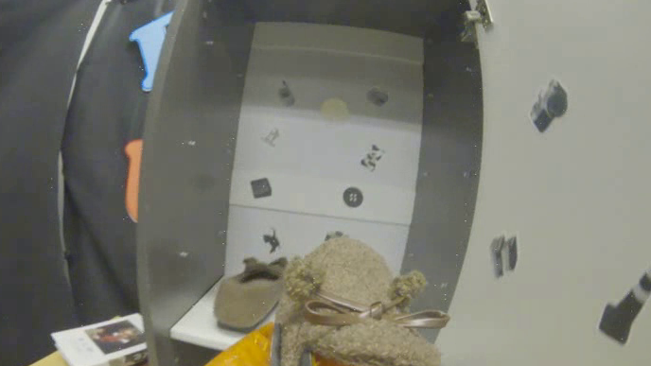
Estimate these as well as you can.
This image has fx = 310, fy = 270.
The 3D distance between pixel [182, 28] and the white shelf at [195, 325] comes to 16.6 inches.
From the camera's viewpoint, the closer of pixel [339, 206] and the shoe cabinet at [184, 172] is the shoe cabinet at [184, 172].
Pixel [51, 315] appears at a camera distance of 23.2 inches.
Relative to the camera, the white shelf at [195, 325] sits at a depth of 12.9 inches.
